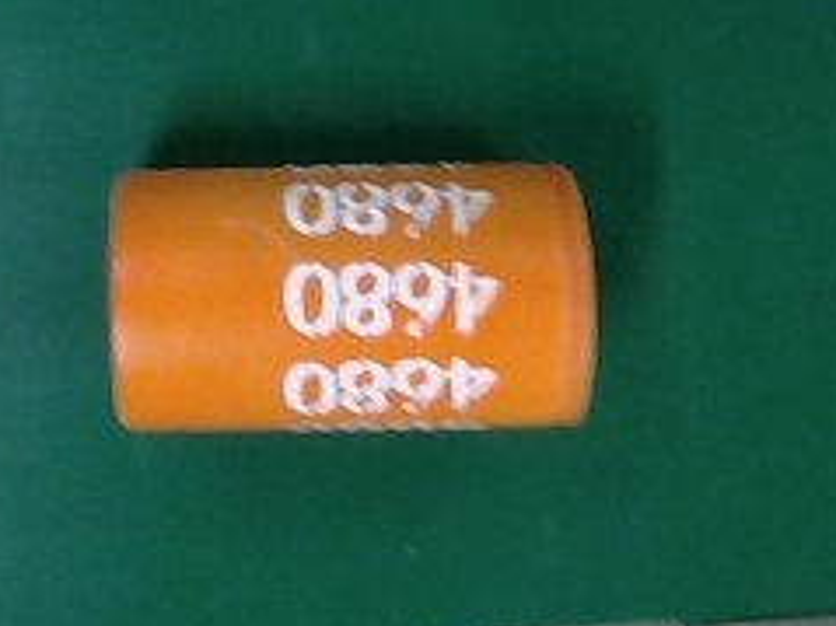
### the smooth orange plastic cylinder how wide
I need it in centimeters. Leave out the unit.
4.5

### Longest visible extent of the smooth orange plastic cylinder? I need it in centimeters. Leave out the unit.
8.1

